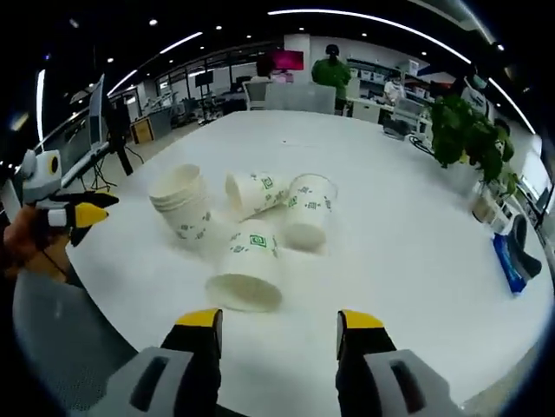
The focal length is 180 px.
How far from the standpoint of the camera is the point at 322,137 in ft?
1.89

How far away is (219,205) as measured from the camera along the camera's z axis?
31.6 centimetres

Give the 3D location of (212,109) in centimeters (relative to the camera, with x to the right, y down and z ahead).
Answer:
(-187.3, -322.2, 413.2)

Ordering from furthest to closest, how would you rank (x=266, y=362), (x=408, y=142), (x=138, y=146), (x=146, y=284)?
(x=138, y=146) > (x=408, y=142) > (x=146, y=284) > (x=266, y=362)

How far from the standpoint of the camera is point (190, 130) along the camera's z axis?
3596 millimetres

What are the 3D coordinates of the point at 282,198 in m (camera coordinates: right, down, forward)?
(0.006, -0.039, 0.284)

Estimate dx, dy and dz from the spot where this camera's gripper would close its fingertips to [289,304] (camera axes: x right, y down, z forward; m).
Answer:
(0.000, 0.034, 0.061)

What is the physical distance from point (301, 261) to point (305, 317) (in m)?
0.07

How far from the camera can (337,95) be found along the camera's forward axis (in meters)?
1.83

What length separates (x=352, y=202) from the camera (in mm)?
311

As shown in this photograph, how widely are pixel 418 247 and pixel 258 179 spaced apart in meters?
0.28

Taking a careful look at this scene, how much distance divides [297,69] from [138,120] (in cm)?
412.8

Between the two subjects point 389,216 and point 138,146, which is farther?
point 138,146

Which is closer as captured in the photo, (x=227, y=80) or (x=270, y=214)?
(x=270, y=214)

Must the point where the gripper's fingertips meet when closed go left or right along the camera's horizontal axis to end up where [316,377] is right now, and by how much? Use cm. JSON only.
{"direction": "right", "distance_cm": 2.5}

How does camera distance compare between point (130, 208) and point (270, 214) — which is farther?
point (130, 208)

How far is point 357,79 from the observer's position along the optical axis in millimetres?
2018

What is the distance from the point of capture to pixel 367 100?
2.35 m

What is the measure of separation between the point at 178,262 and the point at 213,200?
0.14 m

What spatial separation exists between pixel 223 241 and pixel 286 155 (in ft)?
1.00

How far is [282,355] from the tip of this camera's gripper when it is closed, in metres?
0.08

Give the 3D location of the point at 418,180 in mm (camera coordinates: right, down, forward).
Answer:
(385, -120, 382)

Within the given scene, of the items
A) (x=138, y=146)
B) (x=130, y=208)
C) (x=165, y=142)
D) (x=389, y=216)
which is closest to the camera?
(x=389, y=216)

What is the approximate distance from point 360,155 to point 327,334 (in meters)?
0.48

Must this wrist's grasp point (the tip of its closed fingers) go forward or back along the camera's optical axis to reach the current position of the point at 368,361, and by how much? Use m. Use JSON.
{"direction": "back", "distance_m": 0.079}

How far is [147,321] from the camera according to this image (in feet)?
0.53

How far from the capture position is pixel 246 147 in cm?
51.8
